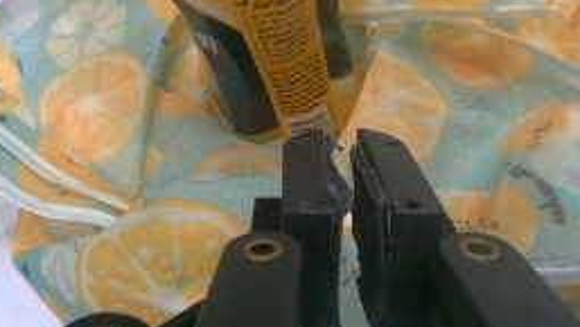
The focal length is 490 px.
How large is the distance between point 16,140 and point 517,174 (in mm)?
191

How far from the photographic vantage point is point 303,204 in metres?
0.077

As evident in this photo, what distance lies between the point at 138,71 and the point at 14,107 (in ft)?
0.201

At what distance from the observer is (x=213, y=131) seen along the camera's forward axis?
19.6 cm

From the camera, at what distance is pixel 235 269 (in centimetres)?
6.4

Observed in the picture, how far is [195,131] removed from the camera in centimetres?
19.8

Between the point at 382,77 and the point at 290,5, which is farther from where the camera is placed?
the point at 382,77

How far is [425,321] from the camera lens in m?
0.076

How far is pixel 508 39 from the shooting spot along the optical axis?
171 mm

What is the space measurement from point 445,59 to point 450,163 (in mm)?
40

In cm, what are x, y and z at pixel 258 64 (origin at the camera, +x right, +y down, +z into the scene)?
(-0.9, -3.0, 14.6)

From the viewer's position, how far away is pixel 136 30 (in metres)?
0.217

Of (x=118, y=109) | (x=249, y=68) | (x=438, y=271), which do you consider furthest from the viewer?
(x=118, y=109)

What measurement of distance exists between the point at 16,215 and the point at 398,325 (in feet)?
0.653

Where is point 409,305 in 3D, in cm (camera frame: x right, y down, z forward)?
(1.9, 2.2, 7.6)

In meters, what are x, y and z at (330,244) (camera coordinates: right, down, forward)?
(0.006, 0.013, 0.077)

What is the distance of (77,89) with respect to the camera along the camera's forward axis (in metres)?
0.212

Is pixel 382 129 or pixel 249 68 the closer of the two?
pixel 249 68

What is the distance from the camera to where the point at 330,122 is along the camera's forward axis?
180 mm

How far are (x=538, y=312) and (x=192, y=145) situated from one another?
158 mm

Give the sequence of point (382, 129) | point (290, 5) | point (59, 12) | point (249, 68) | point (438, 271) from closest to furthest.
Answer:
point (438, 271), point (290, 5), point (249, 68), point (382, 129), point (59, 12)

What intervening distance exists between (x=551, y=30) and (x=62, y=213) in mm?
194

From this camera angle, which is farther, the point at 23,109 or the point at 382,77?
the point at 23,109
